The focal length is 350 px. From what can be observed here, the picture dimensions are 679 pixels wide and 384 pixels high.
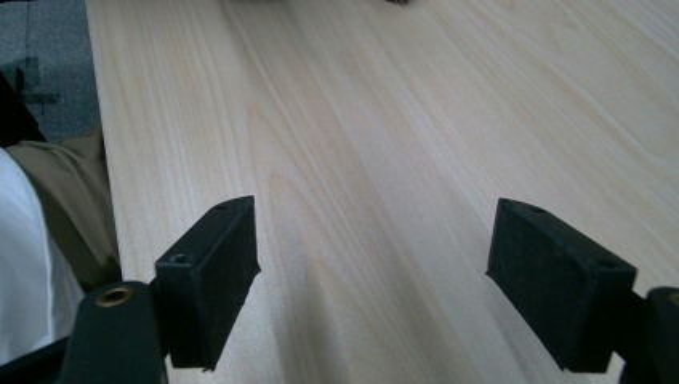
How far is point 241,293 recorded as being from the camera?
0.288ft

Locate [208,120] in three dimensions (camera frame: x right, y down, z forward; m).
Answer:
(-0.064, -0.035, 0.172)

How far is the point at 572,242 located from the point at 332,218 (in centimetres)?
9.0

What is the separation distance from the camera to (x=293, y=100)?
0.178 meters

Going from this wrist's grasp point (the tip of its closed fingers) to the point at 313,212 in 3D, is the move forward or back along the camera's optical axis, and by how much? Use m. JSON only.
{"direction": "forward", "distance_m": 0.035}

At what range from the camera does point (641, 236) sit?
141mm

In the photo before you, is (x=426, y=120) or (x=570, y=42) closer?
(x=426, y=120)

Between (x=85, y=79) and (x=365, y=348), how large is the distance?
1352 millimetres

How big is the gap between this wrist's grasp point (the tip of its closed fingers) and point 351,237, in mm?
32

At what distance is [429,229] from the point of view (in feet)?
0.470

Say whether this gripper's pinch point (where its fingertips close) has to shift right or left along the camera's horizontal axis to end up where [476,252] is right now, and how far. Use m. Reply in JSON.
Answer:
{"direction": "right", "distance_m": 0.046}

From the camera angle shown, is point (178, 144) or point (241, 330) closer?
point (241, 330)

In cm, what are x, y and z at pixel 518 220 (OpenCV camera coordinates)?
(4.5, 0.7, 8.7)

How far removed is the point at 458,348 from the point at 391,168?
77 mm

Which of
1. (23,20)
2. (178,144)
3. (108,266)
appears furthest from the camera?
(23,20)

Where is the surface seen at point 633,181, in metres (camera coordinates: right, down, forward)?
(0.130, -0.005, 0.153)

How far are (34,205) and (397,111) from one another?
0.233m

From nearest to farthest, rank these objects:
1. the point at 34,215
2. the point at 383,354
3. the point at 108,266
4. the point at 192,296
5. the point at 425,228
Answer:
1. the point at 192,296
2. the point at 383,354
3. the point at 425,228
4. the point at 34,215
5. the point at 108,266

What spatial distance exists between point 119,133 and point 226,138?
0.175 ft

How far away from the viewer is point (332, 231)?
0.143 meters

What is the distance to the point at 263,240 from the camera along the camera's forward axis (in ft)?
0.465

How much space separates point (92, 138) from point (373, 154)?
237mm

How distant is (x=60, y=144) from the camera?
26.8 cm

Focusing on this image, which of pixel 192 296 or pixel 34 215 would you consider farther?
pixel 34 215

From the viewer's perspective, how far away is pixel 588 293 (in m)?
0.066

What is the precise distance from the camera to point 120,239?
0.467 ft

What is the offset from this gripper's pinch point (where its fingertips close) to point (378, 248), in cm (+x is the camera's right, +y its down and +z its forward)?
(0.7, 1.6, 2.7)
